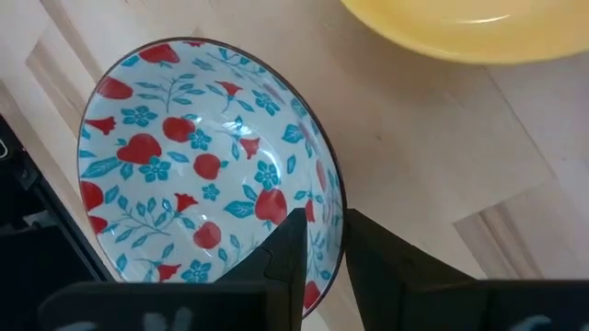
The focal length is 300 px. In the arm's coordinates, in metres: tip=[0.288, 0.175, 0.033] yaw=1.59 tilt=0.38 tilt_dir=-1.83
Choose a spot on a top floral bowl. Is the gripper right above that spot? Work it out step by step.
Top floral bowl: pixel (205, 153)
Spot straight below the gripper: (324, 218)
Error right in the picture ≈ -0.071 m
Error up in the picture ≈ 0.014 m
Picture right, in the arm's axes = (cos(yaw), sin(yaw)) = (cos(1.59), sin(1.59)) = (-0.019, 1.000)
Picture up, in the arm's axes = (-sin(yaw), cos(yaw)) = (-1.000, -0.019)
Move = error right × picture right + error up × picture up = -0.071 × (-0.019, 1.000) + 0.014 × (-1.000, -0.019) = (-0.013, -0.071) m
Target = tip + move = (0.288, 0.175) + (-0.013, -0.071) = (0.275, 0.104) m
Length of the move = √((-0.013)² + (-0.071)²) = 0.072 m
Lined up (within 0.02 m)? 0.072 ≥ 0.02, so no
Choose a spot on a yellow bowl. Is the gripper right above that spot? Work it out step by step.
Yellow bowl: pixel (473, 31)
Spot straight below the gripper: (324, 218)
Error right in the picture ≈ 0.044 m
Error up in the picture ≈ 0.068 m
Picture right, in the arm's axes = (cos(yaw), sin(yaw)) = (cos(1.59), sin(1.59)) = (-0.019, 1.000)
Picture up, in the arm's axes = (-sin(yaw), cos(yaw)) = (-1.000, -0.019)
Move = error right × picture right + error up × picture up = 0.044 × (-0.019, 1.000) + 0.068 × (-1.000, -0.019) = (-0.069, 0.043) m
Target = tip + move = (0.288, 0.175) + (-0.069, 0.043) = (0.219, 0.218) m
Length of the move = √((-0.069)² + 0.043²) = 0.081 m
Lined up (within 0.02 m)? 0.081 ≥ 0.02, so no
